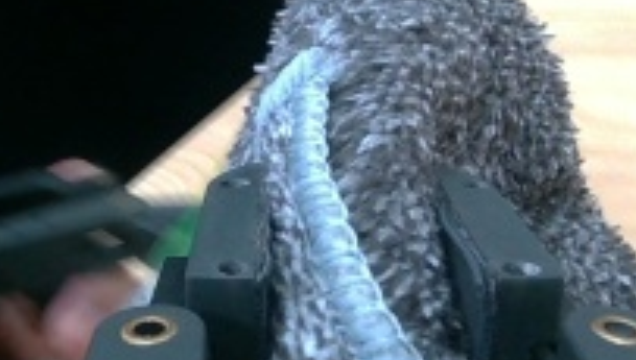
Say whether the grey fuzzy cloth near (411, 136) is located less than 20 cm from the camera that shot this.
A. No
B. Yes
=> B. Yes
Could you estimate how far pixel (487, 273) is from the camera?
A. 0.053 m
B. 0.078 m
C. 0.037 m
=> B. 0.078 m
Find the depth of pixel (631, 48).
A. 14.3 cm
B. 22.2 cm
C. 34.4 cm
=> C. 34.4 cm
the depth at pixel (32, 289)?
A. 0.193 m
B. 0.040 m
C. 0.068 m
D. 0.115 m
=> A. 0.193 m
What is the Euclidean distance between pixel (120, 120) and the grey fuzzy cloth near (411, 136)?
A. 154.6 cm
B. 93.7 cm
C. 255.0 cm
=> B. 93.7 cm
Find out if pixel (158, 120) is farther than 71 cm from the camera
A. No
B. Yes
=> B. Yes
